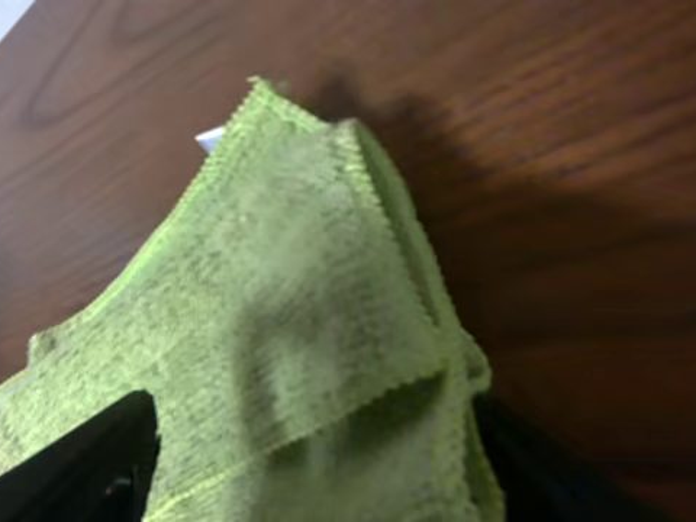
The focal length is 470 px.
### How far back from the lens is point x=535, y=31, in inches?
Roughly 4.4 inches.

### I want to know how far point x=627, y=283 is from point x=113, y=347. Measure in inches.
5.8 inches

### Where along the depth axis is point x=90, y=96, counting from the camera, in inches?
8.9 inches from the camera.

### I need to know which of point x=160, y=241 and point x=90, y=476 is farther from the camera.
Looks like point x=160, y=241.

### Tell me the distance from the viewpoint to point x=653, y=45. Measure in inches.
It's about 3.9 inches away.

### Does the camera see point x=113, y=347 from a shorter distance than point x=627, y=283?
No

### So how far is point x=160, y=241 from point x=535, y=31, in inches?
Approximately 4.8 inches.

### Distance, point x=90, y=476 to point x=653, y=45, in inches?
I'd say 5.0 inches.

